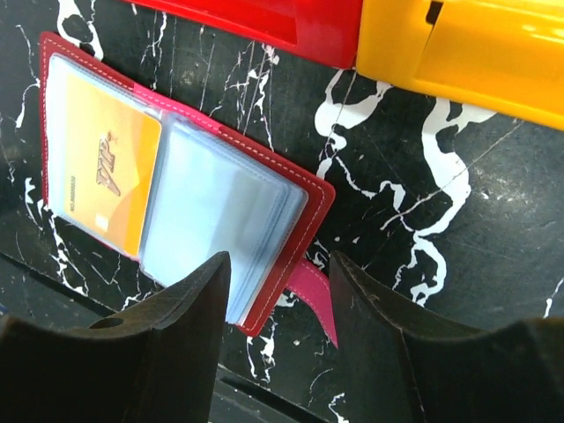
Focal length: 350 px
1. If a curtain were drawn across the photo starting from the right edge, would the gold vip card at (112,138) be hidden before the centre is?
no
2. Facing the same way as the lens, would the gold vip card at (112,138) be off to your left or right?
left
3. Would the card holder at (169,187) appear on the right or left if this photo were shown mirrored?
right
4. If you ran np.fliplr on the photo, which side would the card holder at (169,187) appear on, left or right?
right
